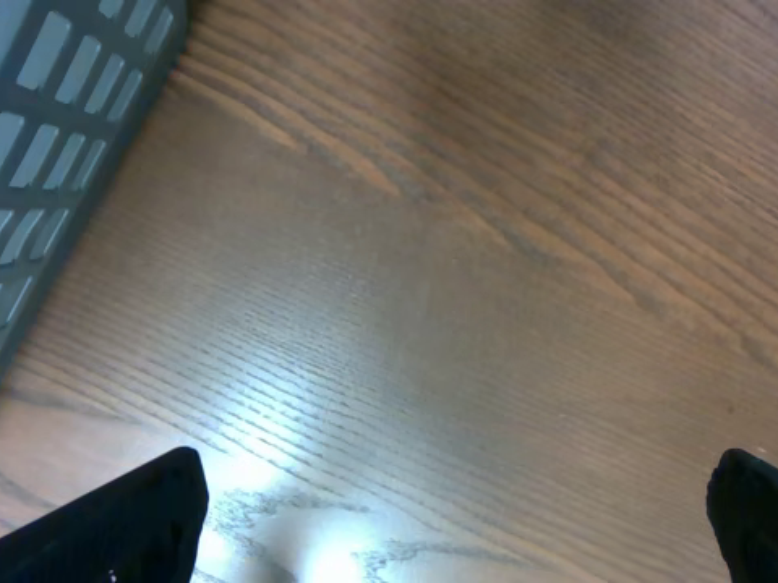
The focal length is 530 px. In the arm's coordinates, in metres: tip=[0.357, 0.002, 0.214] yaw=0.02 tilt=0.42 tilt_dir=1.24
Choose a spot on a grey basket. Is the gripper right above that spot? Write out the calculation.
Grey basket: at (51, 65)
Going straight down, the gripper lands at: (398, 323)
Offset right in the image ≈ -0.125 m
Offset up in the image ≈ 0.107 m
Image right, in the arm's axes = (cos(yaw), sin(yaw)) = (cos(0.02), sin(0.02)) = (1.000, 0.020)
Image up, in the arm's axes = (-sin(yaw), cos(yaw)) = (-0.020, 1.000)
Move = offset right · image right + offset up · image up = -0.125 · (1.000, 0.020) + 0.107 · (-0.020, 1.000) = (-0.127, 0.104) m
New position = tip + move = (0.357, 0.002) + (-0.127, 0.104) = (0.230, 0.106) m
Distance to move = √((-0.127)² + 0.104²) = 0.164 m
Lined up (within 0.02 m)? 0.164 ≥ 0.02, so no
